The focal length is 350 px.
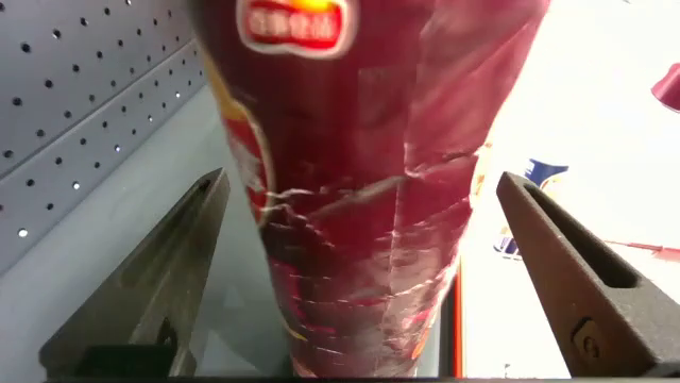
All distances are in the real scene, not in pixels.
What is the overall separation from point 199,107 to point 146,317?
0.37m

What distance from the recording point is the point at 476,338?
0.20 meters

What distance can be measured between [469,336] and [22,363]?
0.26 metres

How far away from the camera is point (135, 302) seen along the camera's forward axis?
2.87 inches

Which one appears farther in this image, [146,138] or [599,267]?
[146,138]

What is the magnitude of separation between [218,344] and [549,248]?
18.1cm

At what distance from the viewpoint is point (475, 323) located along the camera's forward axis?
0.21m

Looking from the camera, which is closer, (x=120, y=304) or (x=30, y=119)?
(x=120, y=304)

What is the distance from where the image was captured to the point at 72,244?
25.7 centimetres

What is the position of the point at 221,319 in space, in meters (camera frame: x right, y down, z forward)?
(-0.072, 0.074, 0.211)

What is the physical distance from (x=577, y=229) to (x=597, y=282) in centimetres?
1.9

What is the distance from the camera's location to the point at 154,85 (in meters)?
0.36

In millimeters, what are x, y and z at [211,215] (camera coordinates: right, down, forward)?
(-40, 5, 108)

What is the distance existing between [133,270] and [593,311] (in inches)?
4.10

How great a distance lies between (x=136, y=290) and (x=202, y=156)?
276 millimetres

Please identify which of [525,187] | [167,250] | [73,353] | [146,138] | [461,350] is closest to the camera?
[73,353]

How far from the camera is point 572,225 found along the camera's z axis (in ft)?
0.30

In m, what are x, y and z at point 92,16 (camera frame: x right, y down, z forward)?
(-0.198, -0.146, 0.276)

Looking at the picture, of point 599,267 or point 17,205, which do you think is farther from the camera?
point 17,205

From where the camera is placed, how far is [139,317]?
0.07m

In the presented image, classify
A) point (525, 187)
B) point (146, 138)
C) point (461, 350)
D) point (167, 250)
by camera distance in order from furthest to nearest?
point (146, 138) → point (461, 350) → point (525, 187) → point (167, 250)

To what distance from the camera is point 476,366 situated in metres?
0.20

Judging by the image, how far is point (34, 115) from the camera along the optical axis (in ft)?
0.81
